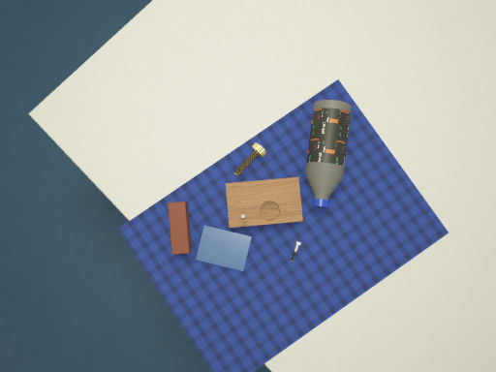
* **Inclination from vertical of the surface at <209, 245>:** 90 deg
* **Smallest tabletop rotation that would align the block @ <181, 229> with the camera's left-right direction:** 85 deg
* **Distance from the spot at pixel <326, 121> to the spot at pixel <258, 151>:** 0.14m
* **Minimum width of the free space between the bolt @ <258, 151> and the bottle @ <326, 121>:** 0.08m
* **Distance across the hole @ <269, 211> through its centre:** 0.04m
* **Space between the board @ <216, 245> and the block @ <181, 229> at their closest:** 0.01m
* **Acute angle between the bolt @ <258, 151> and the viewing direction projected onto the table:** 42 deg
